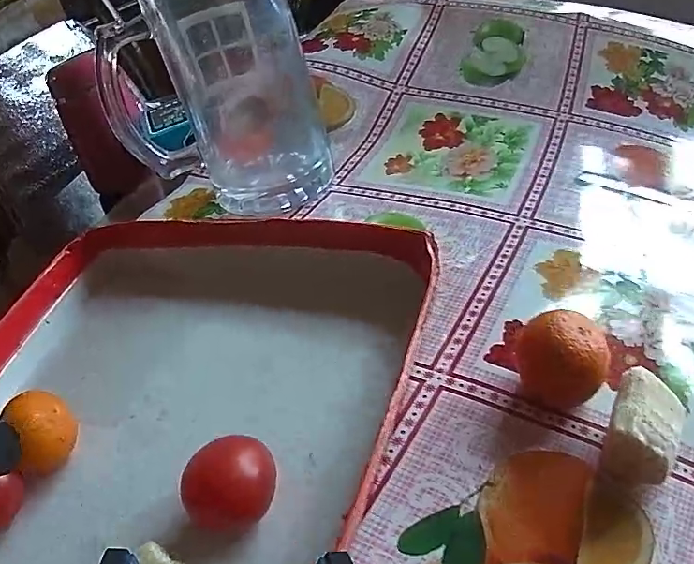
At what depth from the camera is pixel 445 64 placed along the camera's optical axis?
0.435 metres

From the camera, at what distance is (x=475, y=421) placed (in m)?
0.210

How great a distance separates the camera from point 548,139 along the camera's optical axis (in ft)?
1.191

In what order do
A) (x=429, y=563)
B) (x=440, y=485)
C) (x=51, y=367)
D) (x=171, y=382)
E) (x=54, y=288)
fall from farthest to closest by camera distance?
(x=54, y=288)
(x=51, y=367)
(x=171, y=382)
(x=440, y=485)
(x=429, y=563)

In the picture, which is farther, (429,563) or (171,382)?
(171,382)

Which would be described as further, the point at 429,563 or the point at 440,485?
the point at 440,485

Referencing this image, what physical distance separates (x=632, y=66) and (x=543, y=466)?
13.52 inches

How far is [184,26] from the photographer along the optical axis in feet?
0.951

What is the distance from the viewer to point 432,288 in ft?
0.732

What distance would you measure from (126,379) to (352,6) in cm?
43.4

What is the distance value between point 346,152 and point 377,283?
0.164m

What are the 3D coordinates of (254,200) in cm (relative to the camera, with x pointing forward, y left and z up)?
(35.2, 5.5, 5.1)

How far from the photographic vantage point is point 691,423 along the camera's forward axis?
19.3 cm

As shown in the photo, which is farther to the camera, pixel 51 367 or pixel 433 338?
pixel 51 367

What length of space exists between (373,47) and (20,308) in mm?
336

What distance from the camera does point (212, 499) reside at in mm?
170

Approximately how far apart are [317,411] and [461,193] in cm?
17.5

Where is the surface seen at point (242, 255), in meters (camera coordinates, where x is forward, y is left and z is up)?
(0.294, 0.053, 0.014)

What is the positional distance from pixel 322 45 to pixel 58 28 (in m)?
0.458

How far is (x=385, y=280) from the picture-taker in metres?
0.265

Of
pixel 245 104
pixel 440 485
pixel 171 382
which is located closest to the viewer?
pixel 440 485

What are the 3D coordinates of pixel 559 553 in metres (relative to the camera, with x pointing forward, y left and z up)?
(0.163, -0.073, -0.081)

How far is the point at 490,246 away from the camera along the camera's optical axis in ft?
0.963
